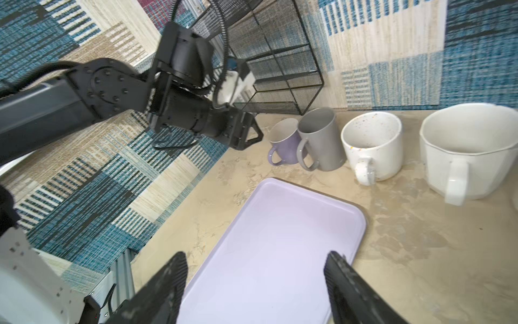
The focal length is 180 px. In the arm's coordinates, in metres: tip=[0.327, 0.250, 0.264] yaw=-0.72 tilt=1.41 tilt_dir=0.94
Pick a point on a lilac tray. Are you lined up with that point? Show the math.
Lilac tray: pixel (266, 224)
Spot straight below the gripper: below the picture
Offset right in the picture ~ -0.101 m
Offset up in the picture ~ 0.200 m
Picture right, in the arm's axes = (cos(yaw), sin(yaw)) = (cos(-0.72), sin(-0.72)) = (0.752, -0.659)
Picture up, in the arm's axes = (-sin(yaw), cos(yaw)) = (0.659, 0.752)
Move = offset right * picture right + offset up * picture up = -0.101 * (0.752, -0.659) + 0.200 * (0.659, 0.752) = (0.056, 0.217) m
Target = tip + move = (0.327, 0.250) + (0.056, 0.217) = (0.383, 0.467) m
Length of the move = sqrt(0.056**2 + 0.217**2) = 0.224 m
Lined up (within 0.02 m)? 0.224 >= 0.02, so no
